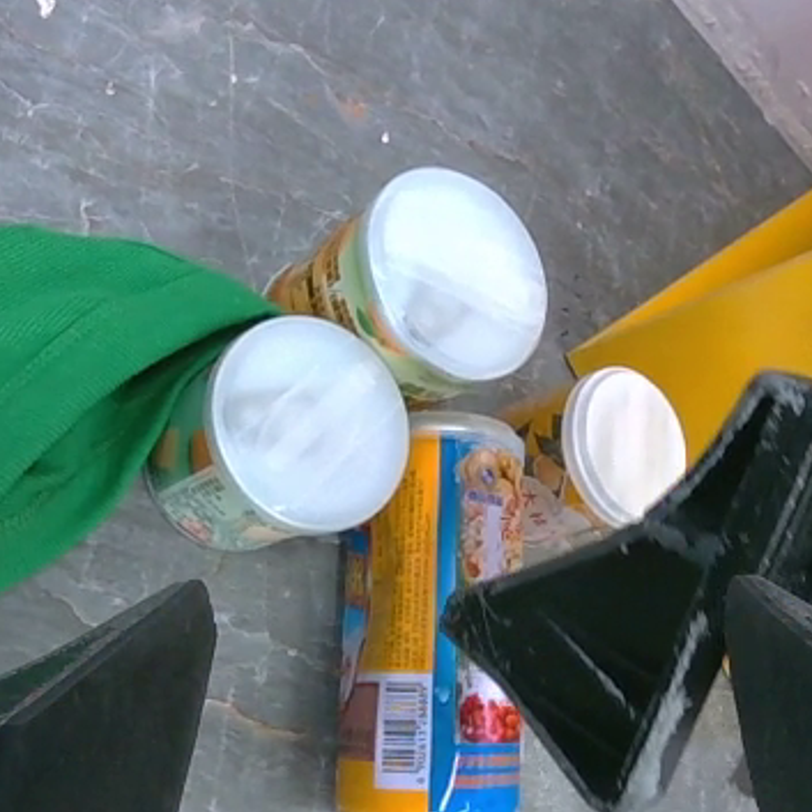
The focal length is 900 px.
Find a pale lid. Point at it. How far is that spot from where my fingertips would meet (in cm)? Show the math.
Where the fingertips would meet: pixel (464, 600), depth ≈ 14.9 cm
Pale lid: pixel (309, 417), depth ≈ 27.4 cm
Ahead = object depth − fingertip depth = 27.4 − 14.9 = 12.5 cm
Right of the fingertips ≈ -4.9 cm
Down from the fingertips ≈ -3.9 cm
Total distance = √(ahead² + right² + down²) = √(12.5² + (-4.9)² + (-3.9)²) = 14.0 cm
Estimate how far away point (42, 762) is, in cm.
9.2
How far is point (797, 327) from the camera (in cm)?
36.6
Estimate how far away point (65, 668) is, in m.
0.105
